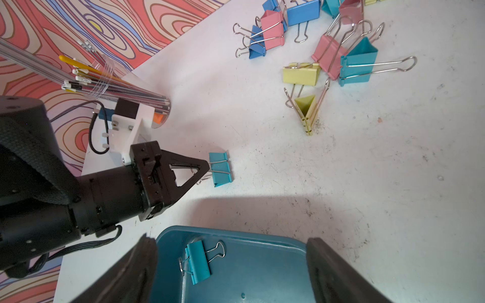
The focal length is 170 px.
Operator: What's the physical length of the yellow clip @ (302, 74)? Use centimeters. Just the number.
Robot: 5.4
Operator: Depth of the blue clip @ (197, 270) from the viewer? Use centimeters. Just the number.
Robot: 25.6
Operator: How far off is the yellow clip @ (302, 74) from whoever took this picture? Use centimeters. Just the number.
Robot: 26.3
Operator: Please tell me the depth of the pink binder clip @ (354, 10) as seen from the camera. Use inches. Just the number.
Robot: 9.6
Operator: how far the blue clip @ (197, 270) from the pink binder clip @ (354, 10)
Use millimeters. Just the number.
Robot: 423
